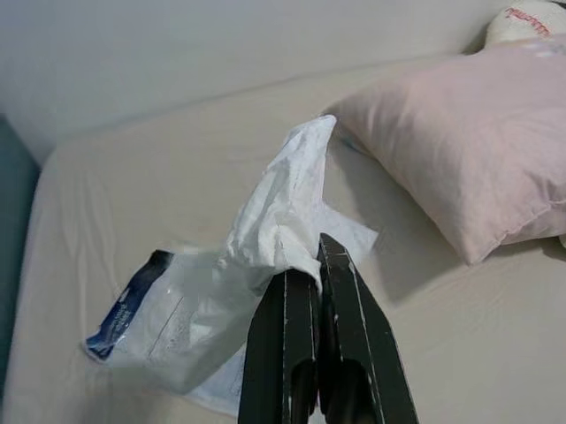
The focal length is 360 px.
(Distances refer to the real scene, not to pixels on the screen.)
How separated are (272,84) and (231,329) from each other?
829mm

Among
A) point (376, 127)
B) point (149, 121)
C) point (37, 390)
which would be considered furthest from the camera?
point (149, 121)

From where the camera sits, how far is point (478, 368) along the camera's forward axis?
0.41m

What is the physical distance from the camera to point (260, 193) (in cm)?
10.5

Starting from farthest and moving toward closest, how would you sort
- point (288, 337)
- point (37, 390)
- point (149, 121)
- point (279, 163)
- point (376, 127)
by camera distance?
point (149, 121) → point (376, 127) → point (37, 390) → point (279, 163) → point (288, 337)

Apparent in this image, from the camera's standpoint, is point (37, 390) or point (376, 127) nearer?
point (37, 390)

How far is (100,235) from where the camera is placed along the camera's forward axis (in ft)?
1.93

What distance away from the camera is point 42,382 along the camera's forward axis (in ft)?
1.43

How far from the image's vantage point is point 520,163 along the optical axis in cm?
41.6

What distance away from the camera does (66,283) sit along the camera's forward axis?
0.53 meters

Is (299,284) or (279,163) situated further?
(279,163)

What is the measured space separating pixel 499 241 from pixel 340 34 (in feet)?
2.08

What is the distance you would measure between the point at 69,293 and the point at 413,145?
1.713 ft

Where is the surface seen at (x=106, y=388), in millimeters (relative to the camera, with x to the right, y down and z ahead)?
(-211, 207, 427)

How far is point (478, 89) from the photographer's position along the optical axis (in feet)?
1.69

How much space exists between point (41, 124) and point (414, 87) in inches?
28.75

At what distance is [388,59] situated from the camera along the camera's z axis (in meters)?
0.93

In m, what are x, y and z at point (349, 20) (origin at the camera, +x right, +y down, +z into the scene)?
(0.145, -0.436, 0.823)

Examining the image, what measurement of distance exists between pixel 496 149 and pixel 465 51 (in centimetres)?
73.6

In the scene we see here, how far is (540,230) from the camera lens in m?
0.43

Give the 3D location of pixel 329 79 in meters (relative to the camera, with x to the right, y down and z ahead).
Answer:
(0.106, -0.323, 0.880)

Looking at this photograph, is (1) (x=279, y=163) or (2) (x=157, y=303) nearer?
(1) (x=279, y=163)

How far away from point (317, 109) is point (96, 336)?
1.947 feet
